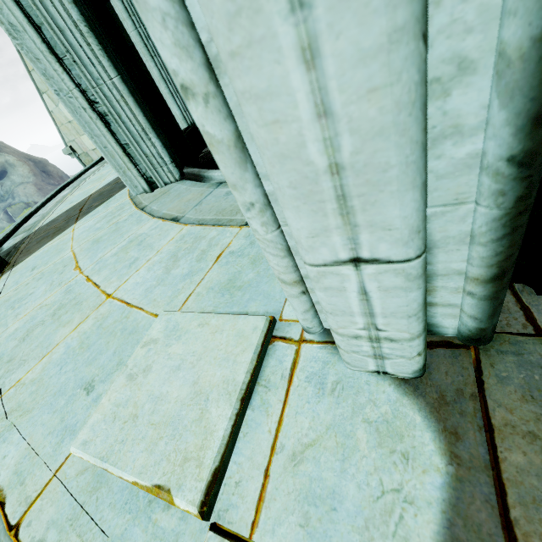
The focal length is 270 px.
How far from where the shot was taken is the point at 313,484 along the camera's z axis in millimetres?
873

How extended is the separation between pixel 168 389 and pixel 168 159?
10.6 ft

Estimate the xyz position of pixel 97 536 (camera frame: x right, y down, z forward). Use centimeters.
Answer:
(-64, 98, 100)

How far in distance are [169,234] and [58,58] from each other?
2.28 meters

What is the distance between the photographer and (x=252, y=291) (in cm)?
162

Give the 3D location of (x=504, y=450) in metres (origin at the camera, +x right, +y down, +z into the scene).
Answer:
(0.66, 0.50, 0.76)

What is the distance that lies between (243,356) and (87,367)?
1139mm

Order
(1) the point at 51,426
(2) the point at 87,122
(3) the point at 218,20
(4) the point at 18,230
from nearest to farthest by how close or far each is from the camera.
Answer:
(3) the point at 218,20
(1) the point at 51,426
(2) the point at 87,122
(4) the point at 18,230

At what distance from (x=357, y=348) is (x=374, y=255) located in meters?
0.45

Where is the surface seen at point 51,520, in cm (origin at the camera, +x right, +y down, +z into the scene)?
(-90, 102, 111)

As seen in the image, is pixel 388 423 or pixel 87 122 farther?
pixel 87 122

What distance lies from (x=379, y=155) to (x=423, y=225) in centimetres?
19

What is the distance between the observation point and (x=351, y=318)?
0.82 m

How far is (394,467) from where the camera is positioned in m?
0.83

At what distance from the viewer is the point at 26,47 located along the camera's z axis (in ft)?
9.43

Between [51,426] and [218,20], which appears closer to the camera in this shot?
[218,20]

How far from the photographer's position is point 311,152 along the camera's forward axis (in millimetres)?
483

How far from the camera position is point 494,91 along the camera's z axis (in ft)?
1.59

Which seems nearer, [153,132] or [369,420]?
[369,420]

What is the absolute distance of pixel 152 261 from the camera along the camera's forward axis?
238 centimetres

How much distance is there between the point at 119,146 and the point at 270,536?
403 cm

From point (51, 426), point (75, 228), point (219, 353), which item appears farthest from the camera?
point (75, 228)

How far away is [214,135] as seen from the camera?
679 millimetres
